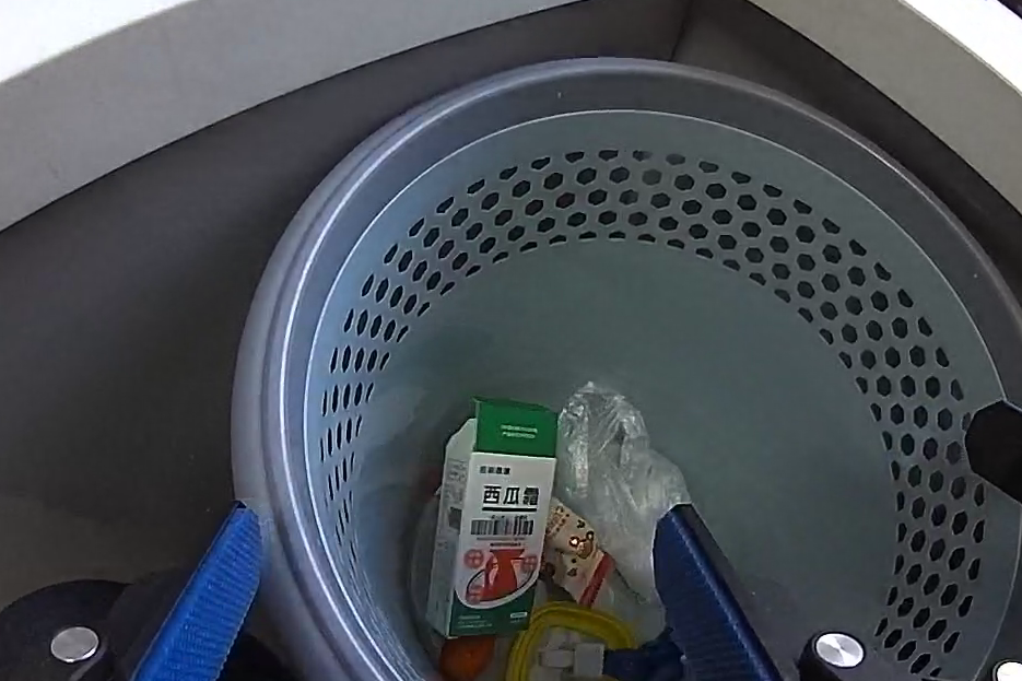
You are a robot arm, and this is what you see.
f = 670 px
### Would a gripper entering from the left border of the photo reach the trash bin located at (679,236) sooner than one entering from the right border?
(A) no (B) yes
(A) no

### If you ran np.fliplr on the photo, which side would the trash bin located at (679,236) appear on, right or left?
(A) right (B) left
(B) left

